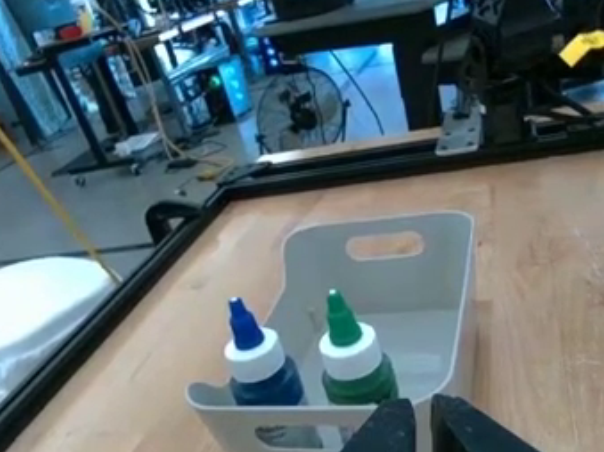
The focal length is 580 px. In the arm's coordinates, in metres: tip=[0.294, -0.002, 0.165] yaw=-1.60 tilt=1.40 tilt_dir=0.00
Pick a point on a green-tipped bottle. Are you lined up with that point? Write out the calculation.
Green-tipped bottle: at (350, 347)
Spot straight below the gripper: below the picture
Gap right in the picture ~ -0.031 m
Gap up in the picture ~ 0.137 m
Picture right, in the arm's axes = (cos(yaw), sin(yaw)) = (cos(-1.60), sin(-1.60)) = (-0.029, -1.000)
Picture up, in the arm's axes = (-sin(yaw), cos(yaw)) = (1.000, -0.029)
Move = gap right * picture right + gap up * picture up = -0.031 * (-0.029, -1.000) + 0.137 * (1.000, -0.029) = (0.138, 0.027) m
Target = tip + move = (0.294, -0.002) + (0.138, 0.027) = (0.432, 0.025) m
Length of the move = sqrt(0.138**2 + 0.027**2) = 0.141 m
Lined up (within 0.02 m)? 0.141 >= 0.02, so no
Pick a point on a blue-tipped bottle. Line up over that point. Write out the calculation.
Blue-tipped bottle: at (253, 360)
Spot straight below the gripper: below the picture
Gap right in the picture ~ -0.079 m
Gap up in the picture ~ 0.144 m
Picture right, in the arm's axes = (cos(yaw), sin(yaw)) = (cos(-1.60), sin(-1.60)) = (-0.029, -1.000)
Picture up, in the arm's axes = (-sin(yaw), cos(yaw)) = (1.000, -0.029)
Move = gap right * picture right + gap up * picture up = -0.079 * (-0.029, -1.000) + 0.144 * (1.000, -0.029) = (0.146, 0.075) m
Target = tip + move = (0.294, -0.002) + (0.146, 0.075) = (0.440, 0.073) m
Length of the move = sqrt(0.146**2 + 0.075**2) = 0.164 m
Lined up to begin with (within 0.02 m)? 0.164 >= 0.02, so no
